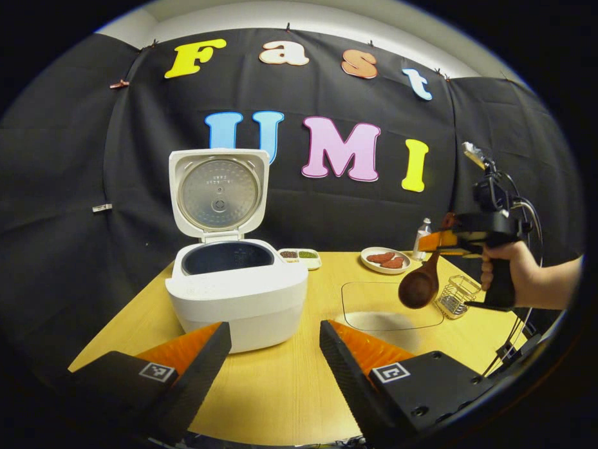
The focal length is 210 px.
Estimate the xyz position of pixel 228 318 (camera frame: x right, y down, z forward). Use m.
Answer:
(-0.100, 0.156, 0.258)

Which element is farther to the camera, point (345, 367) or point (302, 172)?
point (302, 172)

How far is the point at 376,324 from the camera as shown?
1.332 ft

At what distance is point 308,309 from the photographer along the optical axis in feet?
1.54

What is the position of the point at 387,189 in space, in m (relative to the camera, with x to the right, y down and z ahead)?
(0.413, -0.186, 0.879)

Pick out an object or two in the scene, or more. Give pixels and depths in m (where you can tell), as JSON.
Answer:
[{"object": "wooden table", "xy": [271, 394]}, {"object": "white rice cooker", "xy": [236, 298], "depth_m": 0.255}, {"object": "wire chopstick holder", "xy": [458, 296]}, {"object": "small bottle", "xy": [425, 228], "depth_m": 0.745}, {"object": "wooden spoon", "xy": [420, 285]}]

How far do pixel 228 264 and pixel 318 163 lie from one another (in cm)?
57.7

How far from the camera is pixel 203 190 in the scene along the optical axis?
455 mm

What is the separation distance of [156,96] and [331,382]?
127.2cm

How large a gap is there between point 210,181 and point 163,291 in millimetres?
384

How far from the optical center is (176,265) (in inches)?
14.49

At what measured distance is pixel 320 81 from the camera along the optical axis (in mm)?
730

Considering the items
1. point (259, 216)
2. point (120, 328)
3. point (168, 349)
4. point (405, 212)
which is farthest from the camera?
point (405, 212)

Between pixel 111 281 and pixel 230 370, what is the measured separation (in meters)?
0.82

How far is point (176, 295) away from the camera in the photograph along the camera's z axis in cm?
22.8

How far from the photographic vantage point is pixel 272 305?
28.3cm

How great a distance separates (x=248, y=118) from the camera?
0.74m

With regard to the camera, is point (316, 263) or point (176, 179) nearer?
point (176, 179)
